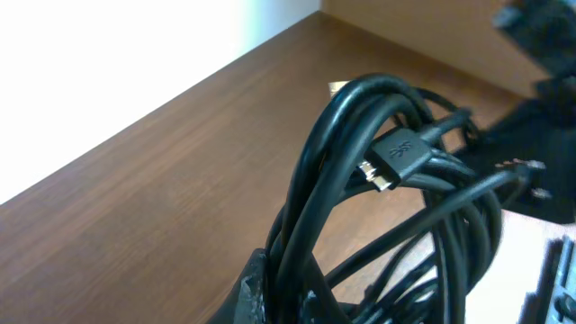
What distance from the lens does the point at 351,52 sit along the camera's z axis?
0.780 m

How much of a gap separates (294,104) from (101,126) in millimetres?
387

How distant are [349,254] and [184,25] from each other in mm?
524

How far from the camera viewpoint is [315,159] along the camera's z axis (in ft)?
0.296

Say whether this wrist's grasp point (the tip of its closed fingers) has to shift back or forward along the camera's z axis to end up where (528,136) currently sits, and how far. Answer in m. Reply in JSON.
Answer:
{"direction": "forward", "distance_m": 0.072}

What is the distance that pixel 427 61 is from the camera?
2.523 ft

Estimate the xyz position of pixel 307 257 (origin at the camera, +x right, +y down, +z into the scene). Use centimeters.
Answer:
(0.5, 2.8, 8.6)

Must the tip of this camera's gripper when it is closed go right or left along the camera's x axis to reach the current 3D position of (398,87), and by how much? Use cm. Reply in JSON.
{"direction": "right", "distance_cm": 3.9}

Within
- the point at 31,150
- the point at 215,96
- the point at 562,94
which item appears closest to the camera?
the point at 562,94

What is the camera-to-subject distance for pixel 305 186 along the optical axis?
9.1 centimetres

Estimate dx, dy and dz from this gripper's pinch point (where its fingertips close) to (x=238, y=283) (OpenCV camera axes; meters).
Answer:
(-0.011, -0.005, -0.025)

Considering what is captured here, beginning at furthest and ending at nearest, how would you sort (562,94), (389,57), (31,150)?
(389,57), (31,150), (562,94)

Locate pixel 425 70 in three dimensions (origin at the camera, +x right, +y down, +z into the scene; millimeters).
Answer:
(349, -235, 744)

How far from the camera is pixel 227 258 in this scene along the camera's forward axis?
1.454 ft

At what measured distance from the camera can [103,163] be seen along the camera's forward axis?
539mm

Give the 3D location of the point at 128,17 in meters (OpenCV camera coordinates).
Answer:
(-0.268, -0.242, 0.483)

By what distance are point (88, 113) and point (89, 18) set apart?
0.532 ft

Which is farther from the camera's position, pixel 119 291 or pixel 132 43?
pixel 132 43

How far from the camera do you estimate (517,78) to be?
2.248ft

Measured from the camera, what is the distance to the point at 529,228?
1.616 feet

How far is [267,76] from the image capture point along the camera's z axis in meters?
0.707

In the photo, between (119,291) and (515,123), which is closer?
(515,123)

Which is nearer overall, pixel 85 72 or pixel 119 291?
pixel 119 291

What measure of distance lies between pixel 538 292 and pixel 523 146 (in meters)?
0.406

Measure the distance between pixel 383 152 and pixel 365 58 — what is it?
2.431 feet

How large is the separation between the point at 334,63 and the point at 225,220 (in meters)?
0.494

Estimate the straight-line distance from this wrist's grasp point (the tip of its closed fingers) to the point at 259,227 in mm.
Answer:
389
